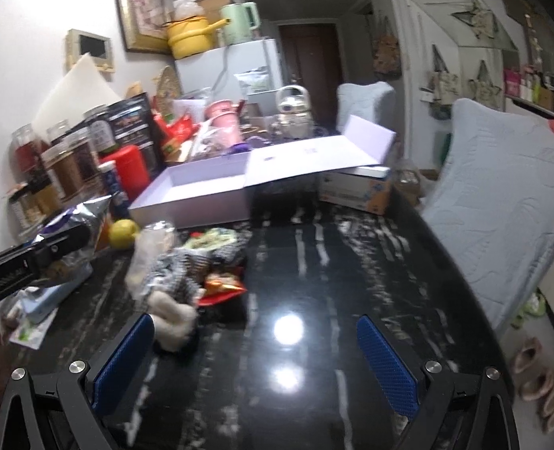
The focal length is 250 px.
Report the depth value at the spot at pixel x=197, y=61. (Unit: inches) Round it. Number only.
39

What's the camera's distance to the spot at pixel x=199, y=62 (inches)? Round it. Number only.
39

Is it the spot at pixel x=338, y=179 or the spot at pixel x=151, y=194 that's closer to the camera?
spot at pixel x=338, y=179

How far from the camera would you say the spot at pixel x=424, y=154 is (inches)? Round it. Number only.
74

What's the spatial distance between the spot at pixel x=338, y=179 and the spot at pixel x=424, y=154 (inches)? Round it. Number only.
80

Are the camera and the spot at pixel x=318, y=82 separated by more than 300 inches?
no

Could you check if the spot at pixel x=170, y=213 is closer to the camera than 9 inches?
no

